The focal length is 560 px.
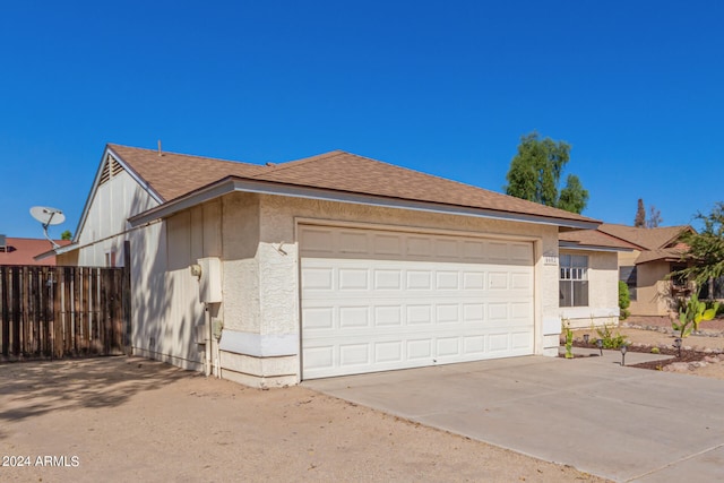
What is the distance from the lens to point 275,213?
8641mm

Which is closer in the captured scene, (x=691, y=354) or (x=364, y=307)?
(x=364, y=307)

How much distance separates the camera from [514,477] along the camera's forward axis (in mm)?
4691

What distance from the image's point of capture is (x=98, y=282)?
12938mm

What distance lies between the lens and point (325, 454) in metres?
5.32

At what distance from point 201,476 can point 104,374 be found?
20.5 feet

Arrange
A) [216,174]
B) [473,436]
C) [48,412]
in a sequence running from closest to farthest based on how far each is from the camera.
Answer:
[473,436], [48,412], [216,174]

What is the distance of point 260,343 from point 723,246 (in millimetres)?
23677

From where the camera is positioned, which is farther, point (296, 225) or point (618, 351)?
point (618, 351)

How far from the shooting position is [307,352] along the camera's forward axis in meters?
9.03

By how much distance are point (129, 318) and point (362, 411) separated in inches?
326

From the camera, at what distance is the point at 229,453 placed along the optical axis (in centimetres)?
538

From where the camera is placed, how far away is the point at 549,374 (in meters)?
9.70

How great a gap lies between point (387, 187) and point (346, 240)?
131 cm

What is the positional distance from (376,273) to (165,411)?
418 centimetres

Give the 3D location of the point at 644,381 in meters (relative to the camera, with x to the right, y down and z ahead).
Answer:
(4.54, 2.26, 9.06)

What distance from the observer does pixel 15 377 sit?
9.87m

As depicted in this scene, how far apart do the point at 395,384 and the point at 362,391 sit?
834 millimetres

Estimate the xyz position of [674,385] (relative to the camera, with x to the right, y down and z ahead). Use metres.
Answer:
(4.90, 2.25, 8.81)

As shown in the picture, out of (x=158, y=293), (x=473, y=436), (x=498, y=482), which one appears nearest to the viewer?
(x=498, y=482)

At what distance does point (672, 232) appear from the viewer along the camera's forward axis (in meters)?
28.3

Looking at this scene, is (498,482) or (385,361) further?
(385,361)

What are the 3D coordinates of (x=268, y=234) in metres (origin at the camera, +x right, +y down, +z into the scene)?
(-1.41, -0.10, 8.52)
